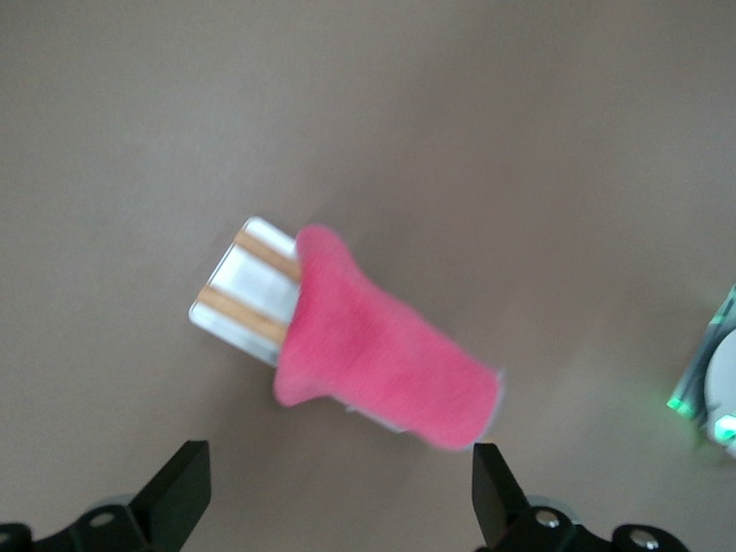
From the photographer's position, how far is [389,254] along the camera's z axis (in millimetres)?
435

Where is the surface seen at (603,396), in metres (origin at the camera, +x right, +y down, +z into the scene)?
(0.279, 0.139, 0.534)

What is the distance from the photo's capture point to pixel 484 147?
18.21 inches

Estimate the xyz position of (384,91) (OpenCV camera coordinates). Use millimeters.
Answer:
(12, -181, 424)

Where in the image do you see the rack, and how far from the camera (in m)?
(247, 293), 0.392 m

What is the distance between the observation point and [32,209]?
0.340 meters

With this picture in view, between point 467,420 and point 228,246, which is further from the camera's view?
point 228,246

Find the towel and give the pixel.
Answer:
(380, 358)

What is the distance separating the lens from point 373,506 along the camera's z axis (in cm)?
44.4

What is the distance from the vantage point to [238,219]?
38.9cm

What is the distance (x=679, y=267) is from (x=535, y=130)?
0.272m

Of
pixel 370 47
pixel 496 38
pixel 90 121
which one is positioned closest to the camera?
pixel 90 121

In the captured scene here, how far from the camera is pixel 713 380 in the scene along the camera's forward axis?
22.61 inches

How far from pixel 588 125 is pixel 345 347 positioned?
1.317 feet

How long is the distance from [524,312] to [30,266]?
1.508 ft

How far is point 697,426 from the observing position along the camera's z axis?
0.592 meters

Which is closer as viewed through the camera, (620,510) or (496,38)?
(496,38)

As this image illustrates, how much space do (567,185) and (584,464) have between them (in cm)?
33.1

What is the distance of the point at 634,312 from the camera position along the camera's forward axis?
54.2 cm
